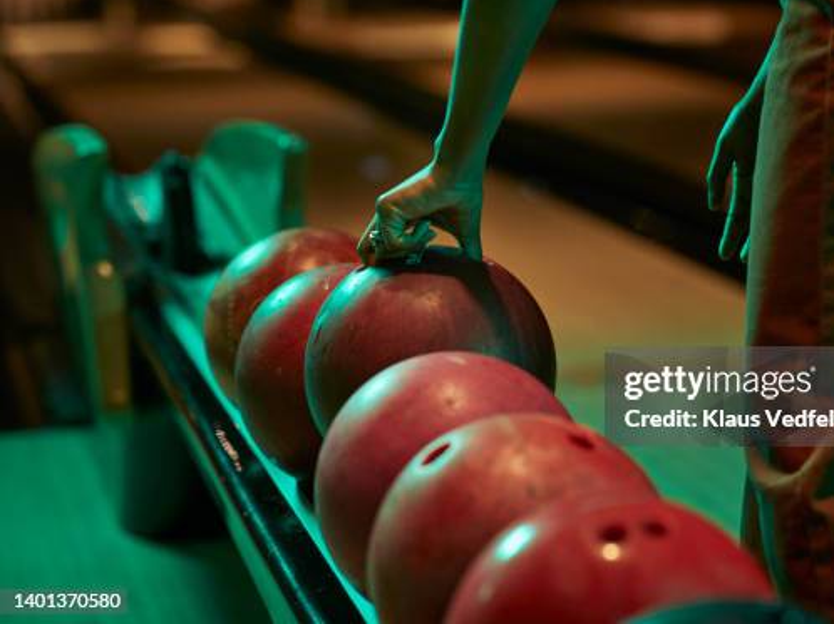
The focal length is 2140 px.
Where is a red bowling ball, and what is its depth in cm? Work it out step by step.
Location: (404, 434)
Endpoints: (317, 511), (501, 360)
Size in the image = sqrt((501 - 317)**2 + (511 - 360)**2) = 238 px
Physical size ~ 19.8 cm
Distance = focal length * physical size / size in the image = 2140 * 19.8 / 238 = 178.0 cm
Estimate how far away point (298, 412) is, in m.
2.111
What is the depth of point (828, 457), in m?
1.710
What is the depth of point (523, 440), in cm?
162.1
